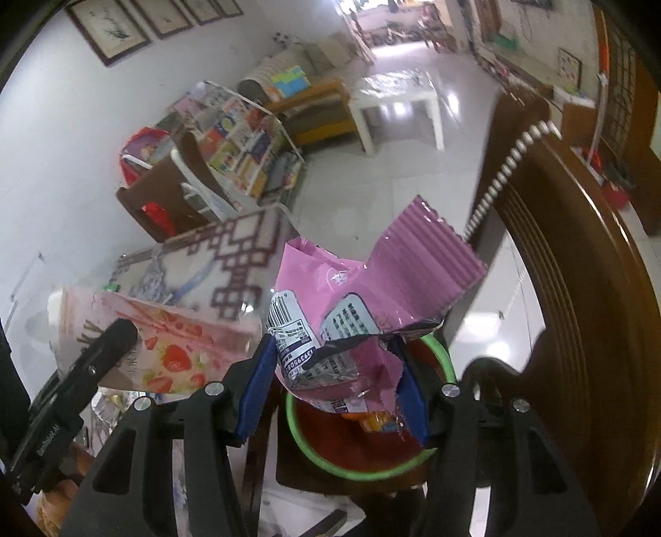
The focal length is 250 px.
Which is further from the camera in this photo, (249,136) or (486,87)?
(486,87)

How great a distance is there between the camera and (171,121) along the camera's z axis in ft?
3.147

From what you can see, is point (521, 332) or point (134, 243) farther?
point (134, 243)

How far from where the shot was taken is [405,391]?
0.085m

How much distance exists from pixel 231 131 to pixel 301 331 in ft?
5.021

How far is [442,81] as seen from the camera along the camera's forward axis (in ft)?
6.421

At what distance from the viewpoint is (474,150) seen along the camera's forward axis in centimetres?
132.0

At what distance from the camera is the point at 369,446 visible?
411mm

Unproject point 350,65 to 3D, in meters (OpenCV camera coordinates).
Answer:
(0.212, -2.275, 1.995)

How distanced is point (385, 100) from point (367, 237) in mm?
864

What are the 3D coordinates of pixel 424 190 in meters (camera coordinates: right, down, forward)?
(0.529, -0.502, 1.312)

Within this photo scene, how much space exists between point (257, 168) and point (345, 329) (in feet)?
4.773

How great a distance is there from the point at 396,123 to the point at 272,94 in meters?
1.010

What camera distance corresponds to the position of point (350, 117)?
4.785 feet

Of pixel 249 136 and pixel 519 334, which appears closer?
pixel 519 334

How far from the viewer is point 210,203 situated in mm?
508

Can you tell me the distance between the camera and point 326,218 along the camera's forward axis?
148.2 centimetres

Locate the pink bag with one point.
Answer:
(372, 289)
